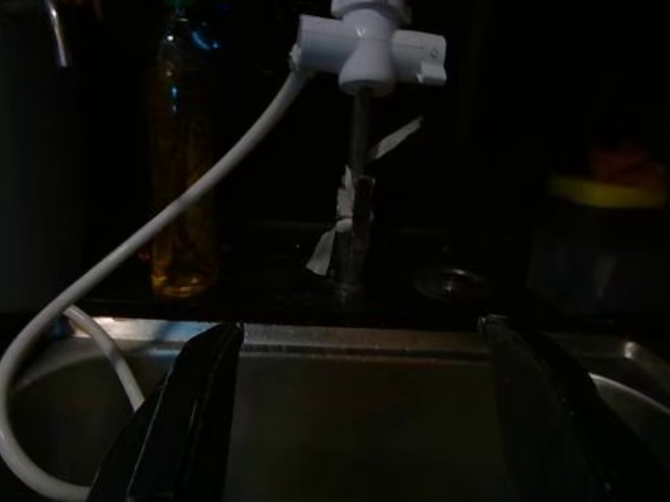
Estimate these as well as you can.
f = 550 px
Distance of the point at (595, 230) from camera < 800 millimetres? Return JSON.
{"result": true}
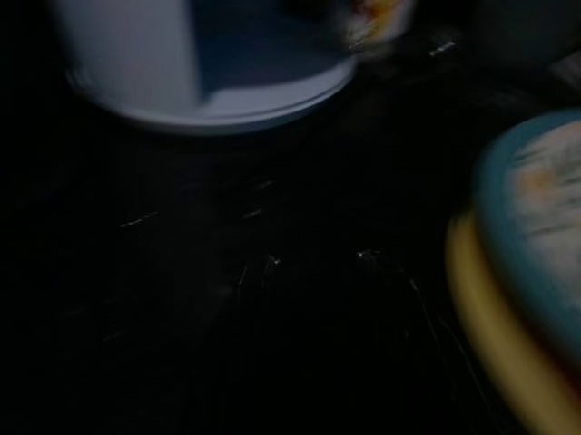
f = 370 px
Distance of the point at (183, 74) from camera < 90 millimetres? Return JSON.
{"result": false}
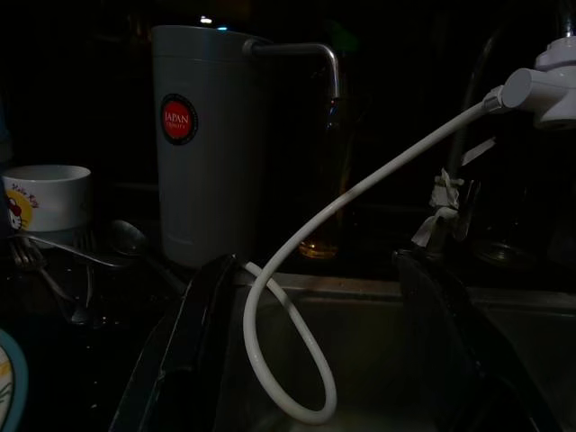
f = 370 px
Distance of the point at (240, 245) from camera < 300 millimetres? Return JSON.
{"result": false}
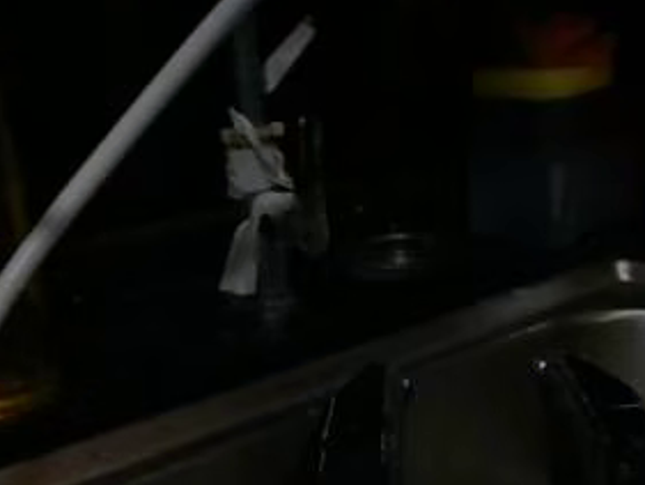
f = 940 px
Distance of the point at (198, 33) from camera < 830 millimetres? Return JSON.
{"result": true}
